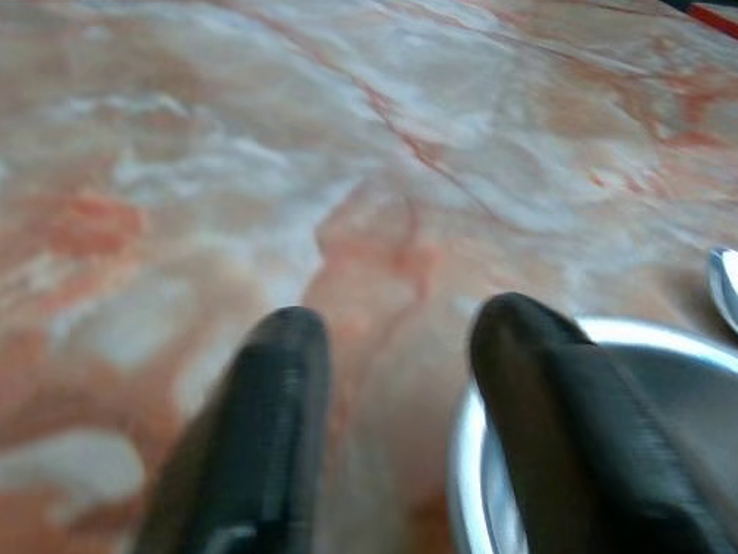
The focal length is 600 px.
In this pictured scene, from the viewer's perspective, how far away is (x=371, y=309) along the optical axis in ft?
0.70

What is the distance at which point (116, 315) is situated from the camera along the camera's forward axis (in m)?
0.19

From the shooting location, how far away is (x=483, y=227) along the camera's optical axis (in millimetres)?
271

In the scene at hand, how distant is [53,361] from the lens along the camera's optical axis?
0.556 feet

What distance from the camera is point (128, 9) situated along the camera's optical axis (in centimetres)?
39.8

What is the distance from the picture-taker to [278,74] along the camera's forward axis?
36.0 cm

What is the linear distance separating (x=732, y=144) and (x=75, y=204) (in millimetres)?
418

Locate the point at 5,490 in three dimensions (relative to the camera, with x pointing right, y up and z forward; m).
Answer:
(-0.086, -0.051, 0.139)

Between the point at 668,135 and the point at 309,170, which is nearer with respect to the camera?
the point at 309,170

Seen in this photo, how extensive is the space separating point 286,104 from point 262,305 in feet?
0.53

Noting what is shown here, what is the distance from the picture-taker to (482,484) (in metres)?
0.12

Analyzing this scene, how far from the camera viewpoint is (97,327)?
0.598ft

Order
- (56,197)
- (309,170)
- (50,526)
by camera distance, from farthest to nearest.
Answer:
(309,170) → (56,197) → (50,526)

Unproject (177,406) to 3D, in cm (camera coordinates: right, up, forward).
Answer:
(-5.4, -3.7, 16.6)

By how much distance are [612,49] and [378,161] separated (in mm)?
375

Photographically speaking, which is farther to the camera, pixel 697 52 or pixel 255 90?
pixel 697 52

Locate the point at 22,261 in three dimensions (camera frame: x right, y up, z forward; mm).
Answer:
(-116, 5, 198)

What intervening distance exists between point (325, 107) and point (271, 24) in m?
0.14

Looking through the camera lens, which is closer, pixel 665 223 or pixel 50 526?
pixel 50 526

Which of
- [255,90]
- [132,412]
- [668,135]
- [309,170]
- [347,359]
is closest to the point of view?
[132,412]

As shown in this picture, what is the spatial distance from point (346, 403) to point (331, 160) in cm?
14.6

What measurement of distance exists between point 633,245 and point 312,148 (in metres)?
0.16

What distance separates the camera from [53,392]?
0.16 metres
